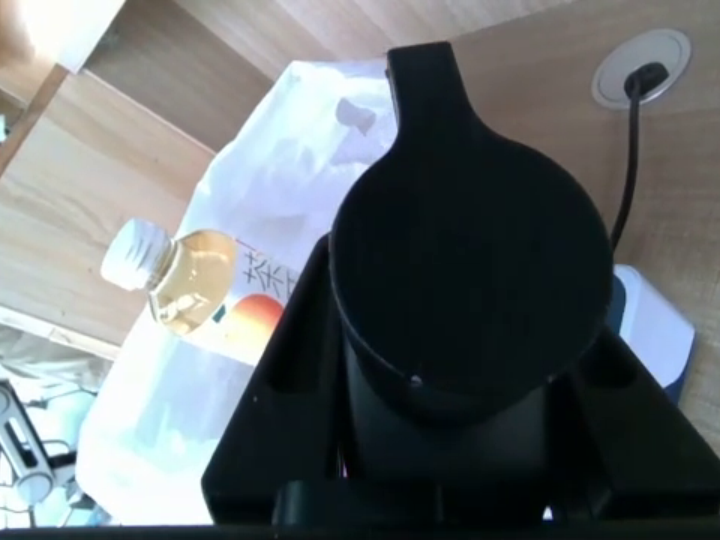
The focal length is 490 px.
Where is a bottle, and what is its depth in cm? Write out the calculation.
Location: (216, 285)
Edge pixels: (170, 329), (220, 233)
Span in pixels = sqrt((220 - 170)^2 + (329 - 233)^2) = 108 px
True span ≈ 6.4 cm
Distance from the camera = focal length * true span / span in pixels = 490 * 6.4 / 108 = 29.0 cm
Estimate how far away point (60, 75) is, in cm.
58.2
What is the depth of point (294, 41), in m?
0.593
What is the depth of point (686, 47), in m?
0.279
